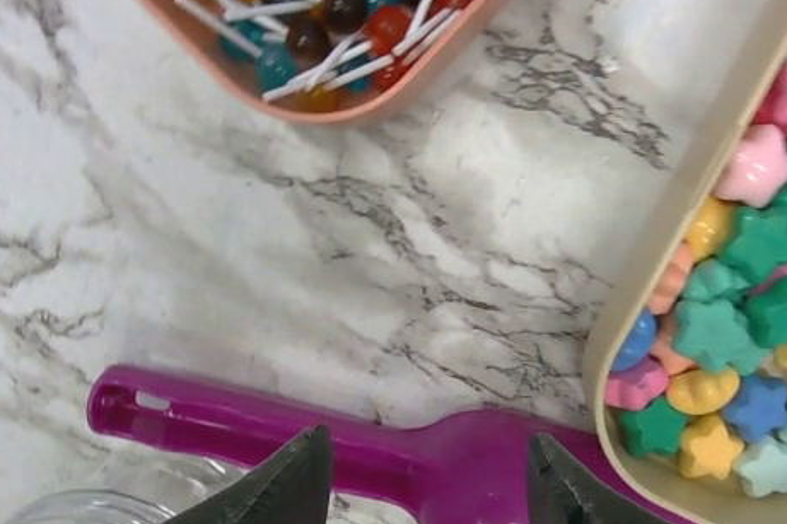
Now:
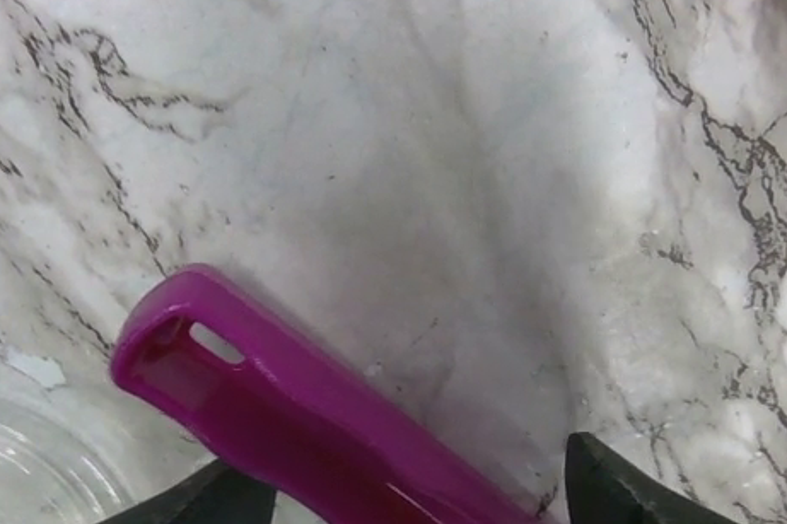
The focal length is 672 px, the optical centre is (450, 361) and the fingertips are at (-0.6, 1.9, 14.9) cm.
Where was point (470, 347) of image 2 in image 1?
[278, 359]
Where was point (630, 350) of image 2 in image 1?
[357, 315]
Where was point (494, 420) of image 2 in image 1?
[317, 391]
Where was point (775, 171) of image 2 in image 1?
[357, 185]
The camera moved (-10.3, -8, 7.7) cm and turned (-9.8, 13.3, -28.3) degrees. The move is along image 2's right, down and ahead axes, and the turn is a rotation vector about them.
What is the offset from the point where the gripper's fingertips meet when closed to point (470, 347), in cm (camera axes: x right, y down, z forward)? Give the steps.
In image 1: (278, 359)
Lens distortion: small
Without the rotation = (278, 359) rotated by (9.8, -13.3, 28.3) degrees = (152, 109)
Parallax in x = 152 - 470 = -318 px
Pixels from centre = 152 - 450 = -298 px
Depth = (focal length × move right - pixels from centre × move ahead) / parallax = (672 × (-10.3) - (-298) × 7.7) / (-318) = (-6921.6 - (-2294.6)) / (-318) = -4627 / (-318) = 14.6 cm
Right of the camera = (x - centre x) × depth / focal length = (470 - 450) × 14.6 / 672 = 0.4 cm
Down from the camera = (y - centre y) × depth / focal length = (347 - 361) × 14.6 / 672 = -0.3 cm
From the fingertips = (right, down, depth) - fingertips = (0.4, -0.3, 14.6) - (-0.6, 1.9, 14.9) = (1.0, -2.2, -0.3) cm
Would the fingertips close on that exact spot? no
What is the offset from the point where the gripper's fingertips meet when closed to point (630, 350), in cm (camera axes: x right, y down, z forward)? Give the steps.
In image 1: (357, 315)
Lens distortion: small
Without the rotation = (357, 315) rotated by (9.8, -13.3, 28.3) degrees = (257, 112)
Parallax in x = 257 - 630 = -373 px
Pixels from centre = 257 - 450 = -193 px
Depth = (focal length × move right - pixels from centre × move ahead) / parallax = (672 × (-10.3) - (-193) × 7.7) / (-373) = (-6921.6 - (-1486.1)) / (-373) = -5435.5 / (-373) = 14.6 cm
Right of the camera = (x - centre x) × depth / focal length = (630 - 450) × 14.6 / 672 = 3.9 cm
Down from the camera = (y - centre y) × depth / focal length = (350 - 361) × 14.6 / 672 = -0.2 cm
From the fingertips = (right, down, depth) - fingertips = (3.9, -0.2, 14.6) - (-0.6, 1.9, 14.9) = (4.5, -2.1, -0.3) cm
Would the fingertips close on that exact spot? maybe
